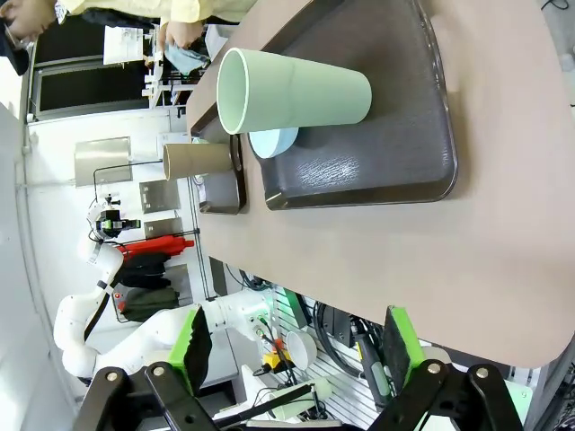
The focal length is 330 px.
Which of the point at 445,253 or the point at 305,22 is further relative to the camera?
the point at 305,22

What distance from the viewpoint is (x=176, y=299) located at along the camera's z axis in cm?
404.6

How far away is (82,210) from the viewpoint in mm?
3834

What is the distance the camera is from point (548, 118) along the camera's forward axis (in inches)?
7.47

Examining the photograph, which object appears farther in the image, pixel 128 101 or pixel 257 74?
pixel 128 101

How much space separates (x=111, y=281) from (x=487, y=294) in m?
1.120

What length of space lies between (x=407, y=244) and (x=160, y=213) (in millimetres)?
4397

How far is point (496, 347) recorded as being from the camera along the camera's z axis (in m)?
0.259

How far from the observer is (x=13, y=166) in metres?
3.092

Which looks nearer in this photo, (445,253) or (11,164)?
(445,253)

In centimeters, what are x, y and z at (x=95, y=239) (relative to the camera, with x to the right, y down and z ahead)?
(-64.7, 5.4, 94.4)

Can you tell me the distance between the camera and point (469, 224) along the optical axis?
27.6 cm

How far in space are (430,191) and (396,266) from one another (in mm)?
113

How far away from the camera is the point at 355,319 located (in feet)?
2.126

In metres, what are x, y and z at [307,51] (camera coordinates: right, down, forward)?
(0.024, -0.255, 0.440)

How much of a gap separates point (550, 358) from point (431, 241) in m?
0.173

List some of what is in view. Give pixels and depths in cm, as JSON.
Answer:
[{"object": "pale green cup", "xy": [292, 92], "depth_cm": 29.0}]

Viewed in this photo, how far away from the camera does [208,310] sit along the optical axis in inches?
39.64
